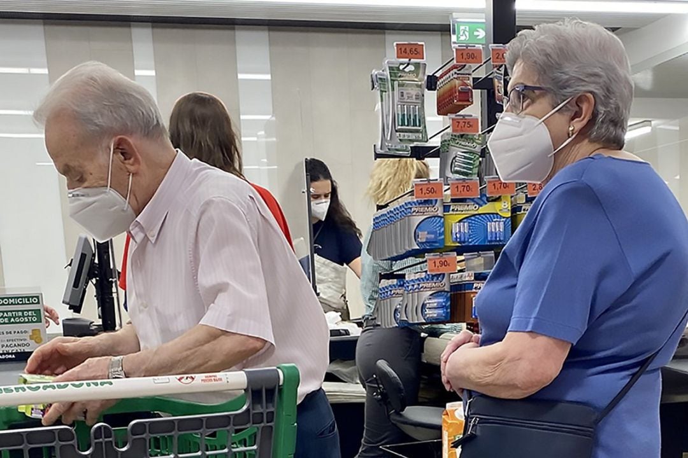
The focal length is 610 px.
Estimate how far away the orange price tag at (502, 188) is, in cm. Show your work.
Endpoints: (486, 187), (515, 187)
True span: about 11.4 cm
Span in the image = 515 - 486 = 29 px
Distance from the camera = focal length * true span / span in the image = 610 * 11.4 / 29 = 239.8 cm
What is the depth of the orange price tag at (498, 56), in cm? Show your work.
Endpoints: (498, 44), (498, 66)
True span: about 8.5 cm
Span in the image = 66 - 44 = 22 px
Distance from the camera = focal length * true span / span in the image = 610 * 8.5 / 22 = 235.7 cm
